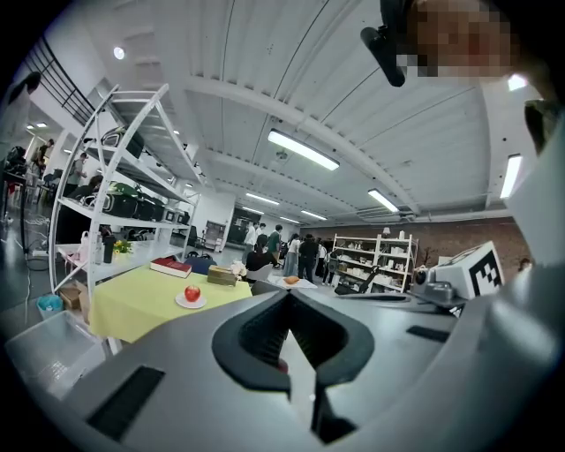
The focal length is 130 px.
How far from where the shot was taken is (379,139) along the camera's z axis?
4.955 feet

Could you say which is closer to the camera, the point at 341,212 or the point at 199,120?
the point at 199,120

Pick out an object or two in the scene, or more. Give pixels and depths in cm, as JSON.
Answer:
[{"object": "apple", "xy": [191, 292], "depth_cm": 52.4}, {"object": "small box", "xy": [221, 275], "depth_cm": 85.2}, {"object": "red book", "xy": [170, 266], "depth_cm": 73.9}]

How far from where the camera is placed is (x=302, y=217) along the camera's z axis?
5539mm

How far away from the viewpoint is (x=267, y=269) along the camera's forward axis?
1951 millimetres

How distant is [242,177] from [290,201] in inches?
80.76

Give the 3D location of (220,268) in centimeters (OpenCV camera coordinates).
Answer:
(-47.1, 32.5, 90.8)

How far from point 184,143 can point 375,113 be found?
3957 mm

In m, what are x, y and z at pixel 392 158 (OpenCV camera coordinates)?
(1.821, -1.120, 1.748)

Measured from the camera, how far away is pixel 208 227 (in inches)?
205.36

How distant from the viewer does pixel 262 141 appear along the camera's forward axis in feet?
7.496

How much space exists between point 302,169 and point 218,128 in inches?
77.67

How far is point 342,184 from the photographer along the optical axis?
10.322 ft

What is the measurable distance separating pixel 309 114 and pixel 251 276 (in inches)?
94.71

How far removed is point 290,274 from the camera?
385.6 centimetres

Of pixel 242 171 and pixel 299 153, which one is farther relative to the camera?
pixel 242 171

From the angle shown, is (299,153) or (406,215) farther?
(406,215)

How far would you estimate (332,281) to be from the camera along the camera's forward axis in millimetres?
4282
